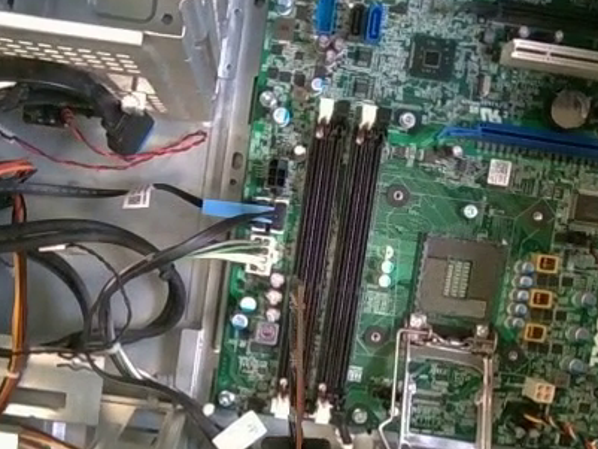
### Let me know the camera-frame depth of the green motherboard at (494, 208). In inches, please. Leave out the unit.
13

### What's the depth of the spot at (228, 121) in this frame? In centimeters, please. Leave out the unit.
32

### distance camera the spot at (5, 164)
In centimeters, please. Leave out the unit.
26

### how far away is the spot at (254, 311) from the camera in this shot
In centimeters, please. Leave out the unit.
30

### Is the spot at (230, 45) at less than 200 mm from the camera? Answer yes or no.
no

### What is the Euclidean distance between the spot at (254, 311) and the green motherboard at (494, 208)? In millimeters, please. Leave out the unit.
137

